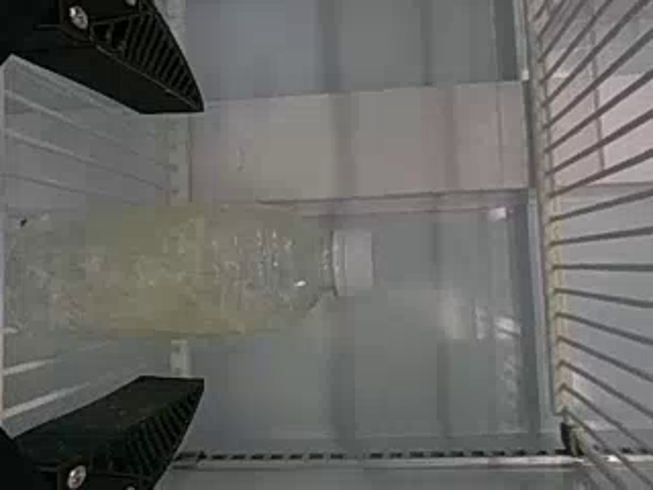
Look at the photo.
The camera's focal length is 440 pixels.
Operator: Assess if the white-capped bottle near (264, 270) is at a larger distance from the camera than the surface at (400, 60). Answer yes or no.
Robot: no
Operator: Assess if the surface at (594, 84) is at a larger distance from the camera than the surface at (162, 160). Answer yes or no.
Robot: no
Operator: Assess if the surface at (329, 341) is at a larger distance from the camera than the surface at (145, 88). Answer yes or no.
Robot: yes
Operator: How far does the camera sit from the surface at (558, 23) in inches? Just the number.
Robot: 11.6
Operator: In this photo, does the surface at (474, 358) lie less than 10 inches from the point the shot was taken from? Answer yes or no.
Robot: no
